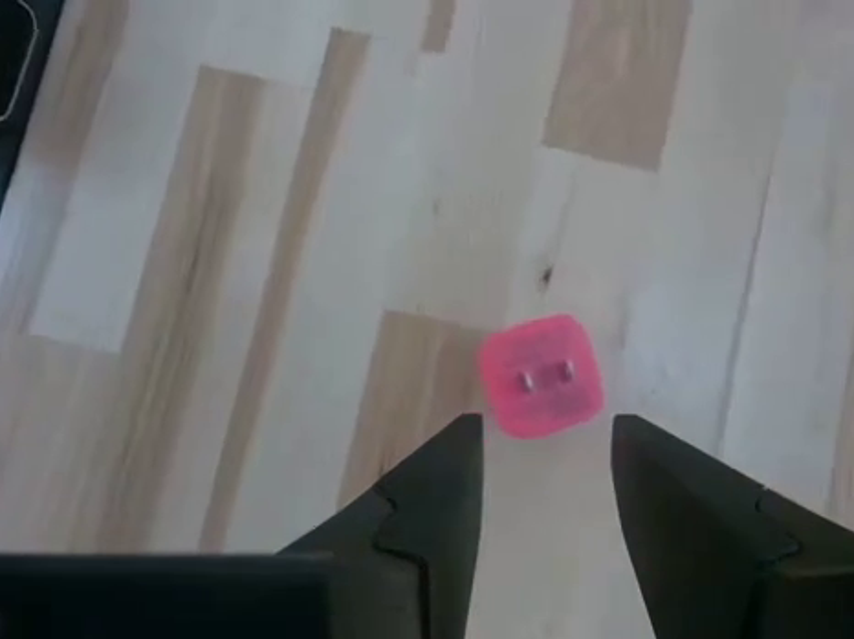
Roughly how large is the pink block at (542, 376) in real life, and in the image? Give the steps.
Physical span ~ 3.6 cm
Endpoints: (486, 395), (595, 359)
Apparent span = sqrt((595 - 486)**2 + (395 - 359)**2) = 115 px
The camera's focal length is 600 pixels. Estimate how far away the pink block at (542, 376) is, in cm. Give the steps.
Distance from the camera = focal length * physical span / apparent span = 600 * 3.6 / 115 = 18.8 cm
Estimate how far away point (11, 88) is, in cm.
21.1
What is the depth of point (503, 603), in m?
0.215
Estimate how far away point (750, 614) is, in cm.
6.1
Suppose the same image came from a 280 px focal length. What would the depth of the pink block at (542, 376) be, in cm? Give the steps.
Distance from the camera = focal length * physical span / apparent span = 280 * 3.6 / 115 = 8.8 cm
